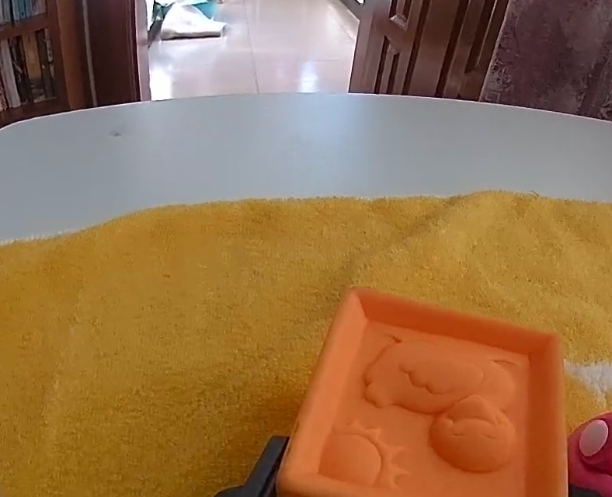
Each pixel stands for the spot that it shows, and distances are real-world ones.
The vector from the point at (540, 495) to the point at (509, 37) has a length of 74.4 cm.
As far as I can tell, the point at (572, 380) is 14.9 cm from the camera.
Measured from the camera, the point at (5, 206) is 23.5 cm away.
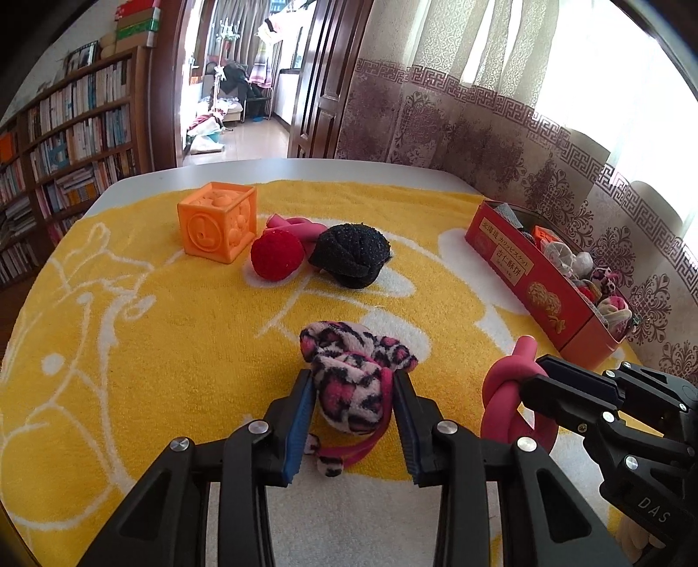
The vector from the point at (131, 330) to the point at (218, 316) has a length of 7.3 cm.
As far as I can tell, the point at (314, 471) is 11.9 cm from the camera.
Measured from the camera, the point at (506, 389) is 11.4 cm away.
